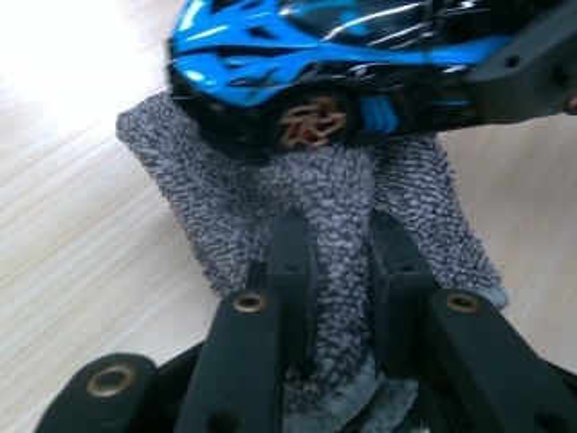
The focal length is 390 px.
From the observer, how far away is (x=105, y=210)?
0.19 metres

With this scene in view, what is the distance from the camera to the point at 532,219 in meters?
0.20

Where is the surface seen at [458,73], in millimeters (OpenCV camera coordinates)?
(42, -35, 95)

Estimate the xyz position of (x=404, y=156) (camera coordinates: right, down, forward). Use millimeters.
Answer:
(30, -15, 99)

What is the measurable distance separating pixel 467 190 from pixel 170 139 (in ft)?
0.51

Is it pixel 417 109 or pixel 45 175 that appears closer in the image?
pixel 417 109

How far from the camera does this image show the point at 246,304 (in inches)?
2.71

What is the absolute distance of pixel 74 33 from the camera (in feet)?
0.84

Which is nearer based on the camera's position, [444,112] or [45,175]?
[444,112]

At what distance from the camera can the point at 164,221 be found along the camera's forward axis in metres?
0.19

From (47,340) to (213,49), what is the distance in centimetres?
13.4

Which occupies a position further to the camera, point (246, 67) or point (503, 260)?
point (503, 260)

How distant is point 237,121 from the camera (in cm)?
9.7

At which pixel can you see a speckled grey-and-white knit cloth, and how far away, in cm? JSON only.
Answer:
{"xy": [320, 217], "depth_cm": 8.9}

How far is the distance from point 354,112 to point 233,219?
42mm

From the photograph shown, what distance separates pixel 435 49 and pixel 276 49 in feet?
0.13

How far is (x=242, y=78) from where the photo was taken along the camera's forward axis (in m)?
0.10

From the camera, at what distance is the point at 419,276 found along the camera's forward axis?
0.07m
